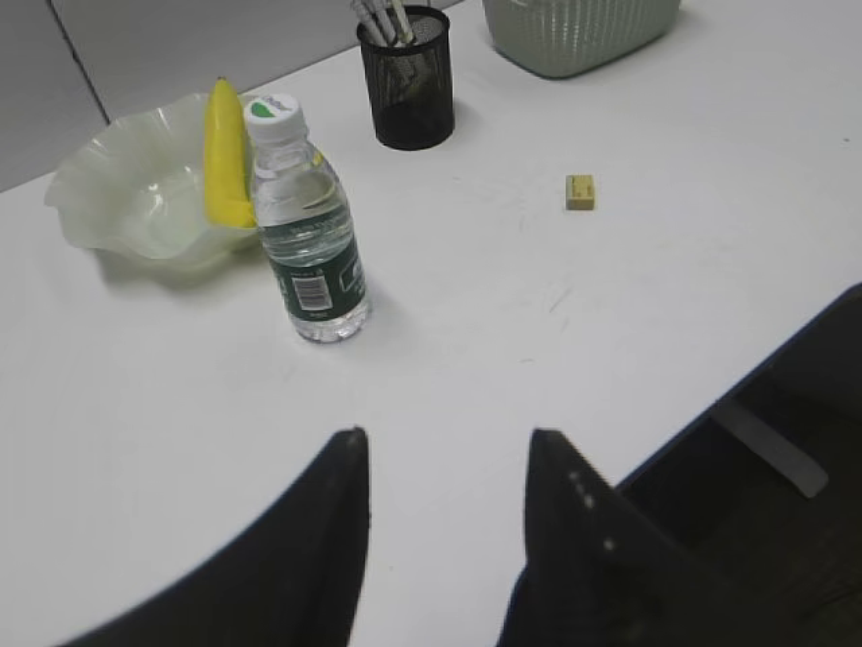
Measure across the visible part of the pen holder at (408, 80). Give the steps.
Physical span: about 7.4 cm
Opposite edges: (368, 86), (450, 71)
Span in pixels = sqrt((450 - 368)^2 + (86 - 71)^2) = 83 px
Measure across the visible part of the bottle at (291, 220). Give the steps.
Physical span: about 5.4 cm
Opposite edges: (259, 227), (347, 208)
Span in pixels = sqrt((347 - 259)^2 + (227 - 208)^2) = 90 px
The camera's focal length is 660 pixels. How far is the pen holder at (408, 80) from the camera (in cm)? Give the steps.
Depth = focal length * physical span / span in pixels = 660 * 7.4 / 83 = 58.8 cm
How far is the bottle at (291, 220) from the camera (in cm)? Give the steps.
Depth = focal length * physical span / span in pixels = 660 * 5.4 / 90 = 39.6 cm
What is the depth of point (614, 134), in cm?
60.9
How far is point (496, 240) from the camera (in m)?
0.526
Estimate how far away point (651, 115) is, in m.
0.624
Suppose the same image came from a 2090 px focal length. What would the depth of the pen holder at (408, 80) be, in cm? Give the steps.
Depth = focal length * physical span / span in pixels = 2090 * 7.4 / 83 = 186.3 cm
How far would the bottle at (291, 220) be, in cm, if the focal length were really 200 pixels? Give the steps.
Depth = focal length * physical span / span in pixels = 200 * 5.4 / 90 = 12.0 cm
